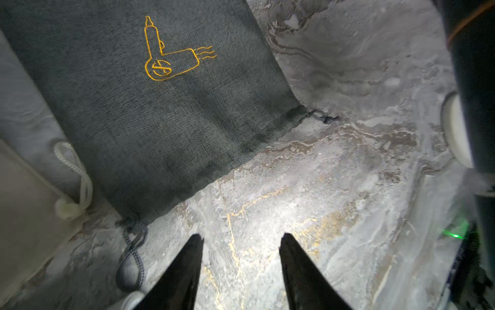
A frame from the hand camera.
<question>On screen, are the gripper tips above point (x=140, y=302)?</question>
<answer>yes</answer>
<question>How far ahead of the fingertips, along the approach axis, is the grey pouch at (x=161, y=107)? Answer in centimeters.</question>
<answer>10.1 centimeters</answer>
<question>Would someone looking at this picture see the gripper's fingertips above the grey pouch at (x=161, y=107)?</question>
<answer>no</answer>
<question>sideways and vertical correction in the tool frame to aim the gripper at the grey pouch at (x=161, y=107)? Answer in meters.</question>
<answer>left by 0.079 meters; up by 0.045 meters</answer>
